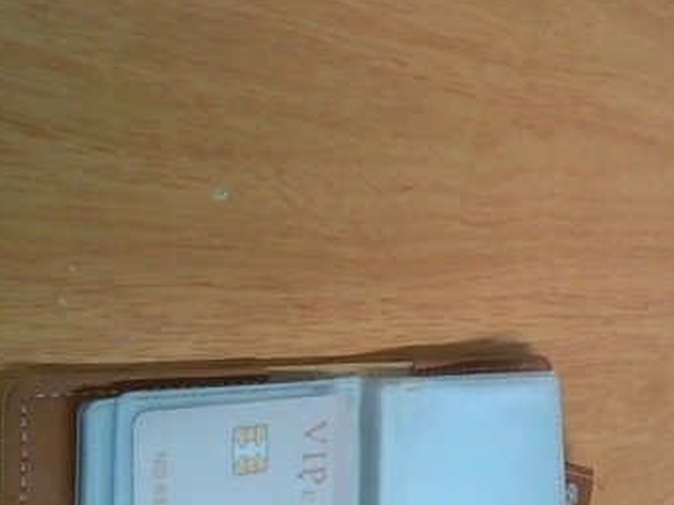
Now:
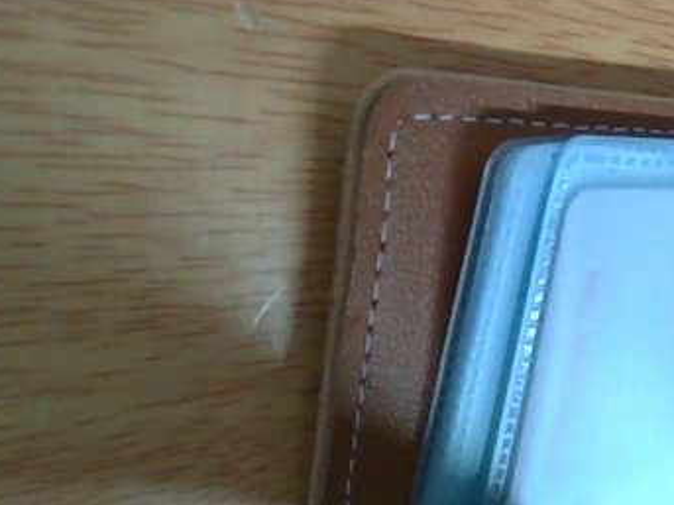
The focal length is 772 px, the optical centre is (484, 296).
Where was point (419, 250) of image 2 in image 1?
[66, 466]
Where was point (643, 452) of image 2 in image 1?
out of view
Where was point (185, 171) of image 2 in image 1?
out of view
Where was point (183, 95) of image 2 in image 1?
out of view
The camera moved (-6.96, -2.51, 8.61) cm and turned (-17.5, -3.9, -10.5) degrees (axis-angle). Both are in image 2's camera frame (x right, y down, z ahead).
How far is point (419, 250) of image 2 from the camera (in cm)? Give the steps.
In image 1: (66, 466)
Lens distortion: small
With the camera's turn undone = (66, 466) rotated by (17.5, 3.9, 10.5) degrees = (132, 156)
Shift in x = 132 - 419 = -287 px
Pixels from centre = 132 - 484 = -352 px
Depth = (focal length * move right - pixels from centre * move ahead) / shift = (772 * (-6.96) - (-352) * 8.61) / (-287) = (-5373.12 - (-3030.72)) / (-287) = -2342.4 / (-287) = 8.2 cm
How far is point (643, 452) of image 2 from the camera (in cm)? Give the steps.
In image 1: out of view, so can't triangulate
Depth ~ 10.2 cm
